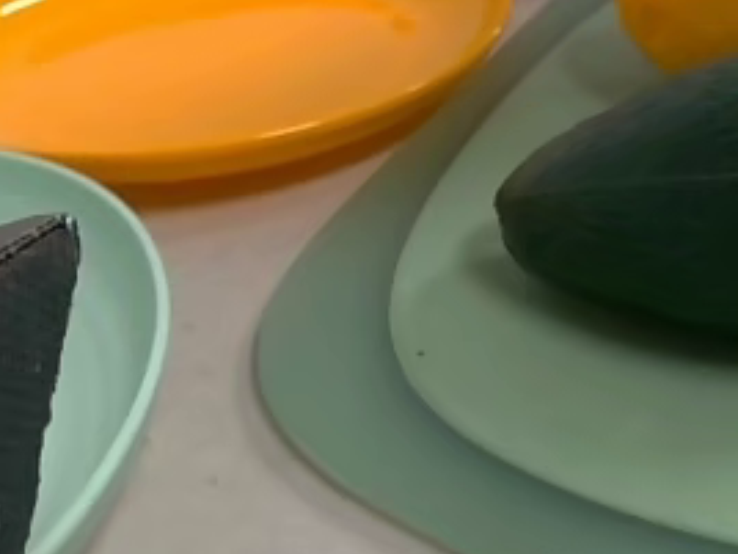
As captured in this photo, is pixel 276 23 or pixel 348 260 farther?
pixel 276 23

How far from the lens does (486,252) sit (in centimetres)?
24.0

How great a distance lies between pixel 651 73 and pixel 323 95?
0.095 m

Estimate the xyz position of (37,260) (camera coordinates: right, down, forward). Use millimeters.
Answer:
(-29, -1, 93)

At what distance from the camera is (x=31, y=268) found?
92mm

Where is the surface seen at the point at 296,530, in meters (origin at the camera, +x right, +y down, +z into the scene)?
(-0.012, 0.042, 0.188)

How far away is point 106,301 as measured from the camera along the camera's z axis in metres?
0.230

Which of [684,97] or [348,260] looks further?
[348,260]

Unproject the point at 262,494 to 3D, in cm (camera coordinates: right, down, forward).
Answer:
(-1.9, 3.8, 19.5)

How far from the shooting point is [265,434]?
208 millimetres

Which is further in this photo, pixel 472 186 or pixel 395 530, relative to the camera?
pixel 472 186

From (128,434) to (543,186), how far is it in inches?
3.65

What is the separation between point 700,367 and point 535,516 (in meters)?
0.046

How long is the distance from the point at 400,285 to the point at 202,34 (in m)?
0.175

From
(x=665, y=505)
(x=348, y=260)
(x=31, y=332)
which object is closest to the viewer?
(x=31, y=332)

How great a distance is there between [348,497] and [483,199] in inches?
3.63

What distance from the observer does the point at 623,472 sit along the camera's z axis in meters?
0.184

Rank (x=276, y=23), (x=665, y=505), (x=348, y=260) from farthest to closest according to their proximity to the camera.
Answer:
(x=276, y=23)
(x=348, y=260)
(x=665, y=505)

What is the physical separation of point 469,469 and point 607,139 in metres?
0.068

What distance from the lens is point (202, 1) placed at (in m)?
0.396

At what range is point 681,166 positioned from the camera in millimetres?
195

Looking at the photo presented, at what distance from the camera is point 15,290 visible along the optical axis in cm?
8.8

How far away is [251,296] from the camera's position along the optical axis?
0.244 meters
